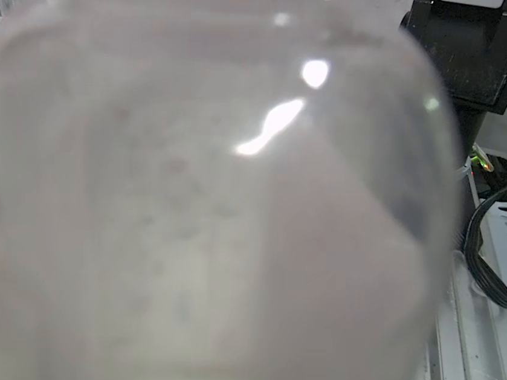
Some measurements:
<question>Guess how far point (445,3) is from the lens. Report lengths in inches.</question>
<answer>11.6 inches.</answer>
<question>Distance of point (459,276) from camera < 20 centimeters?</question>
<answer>No.</answer>
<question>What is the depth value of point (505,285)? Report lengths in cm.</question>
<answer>28.9 centimeters.</answer>
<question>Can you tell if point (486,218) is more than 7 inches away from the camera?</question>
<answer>Yes.</answer>
